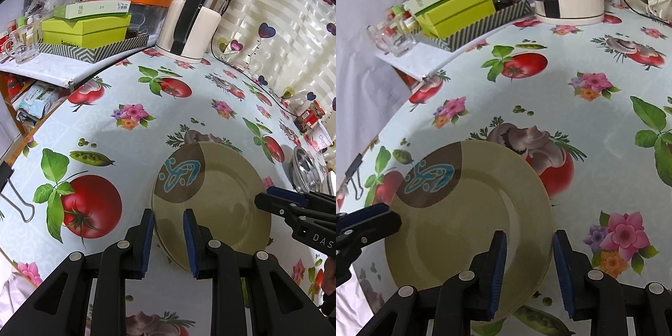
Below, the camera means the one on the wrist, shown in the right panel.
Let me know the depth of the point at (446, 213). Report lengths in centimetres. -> About 15.6 cm from the camera.
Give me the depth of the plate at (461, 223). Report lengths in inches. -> About 5.9 in from the camera.
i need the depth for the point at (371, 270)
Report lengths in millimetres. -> Depth: 184 mm.
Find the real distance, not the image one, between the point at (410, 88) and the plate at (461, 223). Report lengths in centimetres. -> roughly 97.0 cm
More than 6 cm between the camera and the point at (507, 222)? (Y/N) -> Y
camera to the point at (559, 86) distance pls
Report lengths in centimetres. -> Looks like 22.2 cm.
